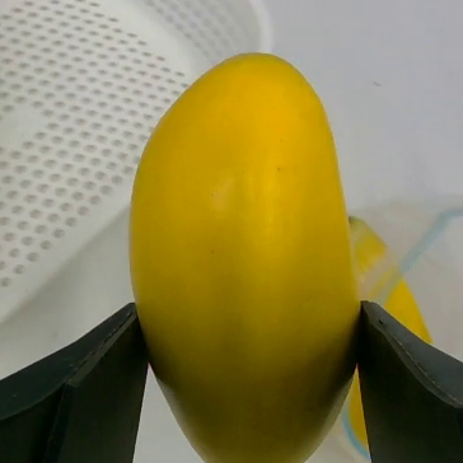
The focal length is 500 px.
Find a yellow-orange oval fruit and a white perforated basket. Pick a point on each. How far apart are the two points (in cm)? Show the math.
Yellow-orange oval fruit: pixel (246, 252), depth ≈ 10.4 cm
White perforated basket: pixel (65, 164), depth ≈ 36.6 cm
Offset across the image ≈ 14.9 cm
Depth offset = 36.6 − 10.4 = 26.2 cm
Distance = √(offset across the image² + depth offset²) = √(14.9² + 26.2²) = 30.1 cm
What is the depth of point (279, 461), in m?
0.128
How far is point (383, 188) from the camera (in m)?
0.444
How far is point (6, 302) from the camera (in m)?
0.243
